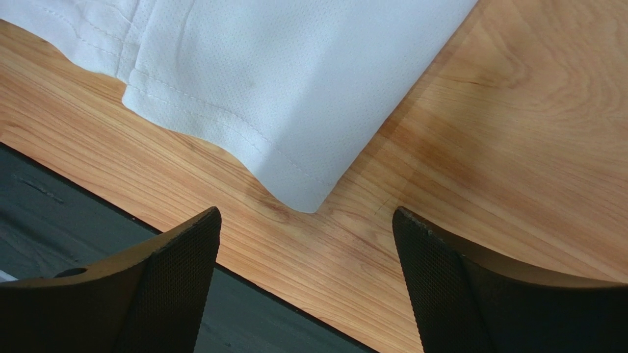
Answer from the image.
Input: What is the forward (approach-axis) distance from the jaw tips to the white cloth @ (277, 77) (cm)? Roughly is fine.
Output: 4 cm
